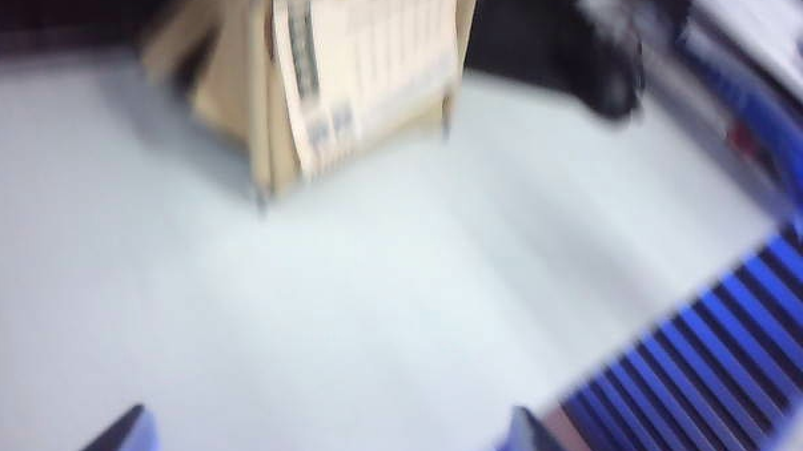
> How big is the sideways gap from the hand to the calendar at 217,77, and which way? Report lengths in inches. Digits only. Count left as positive.
+3.3
> How far from the camera would you say the calendar at 217,77 is? Report lengths in inches. Digits only.
12.6
